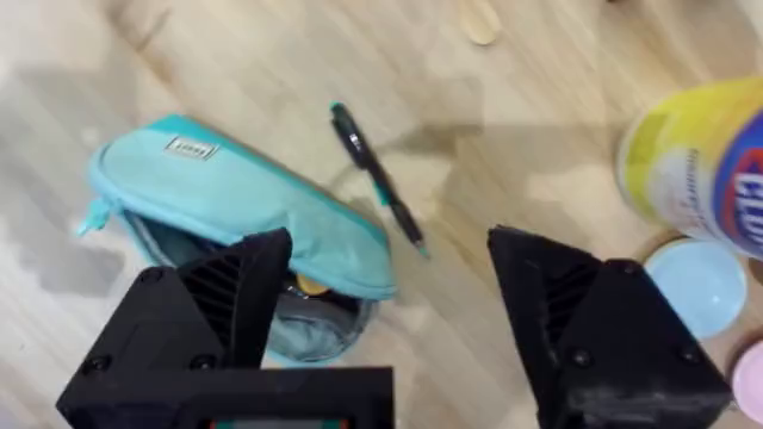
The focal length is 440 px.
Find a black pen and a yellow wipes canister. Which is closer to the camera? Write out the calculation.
Black pen: pixel (378, 178), depth ≈ 35.2 cm
Yellow wipes canister: pixel (703, 168), depth ≈ 23.4 cm
Compare the depths: 23.4 < 35.2
Closer: yellow wipes canister
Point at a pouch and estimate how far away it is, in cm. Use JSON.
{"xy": [240, 192], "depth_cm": 28.9}
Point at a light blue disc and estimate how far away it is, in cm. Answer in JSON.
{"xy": [698, 284], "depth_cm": 34.1}
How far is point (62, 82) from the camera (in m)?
0.36
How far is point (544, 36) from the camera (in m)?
0.33
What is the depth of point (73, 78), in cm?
36.2
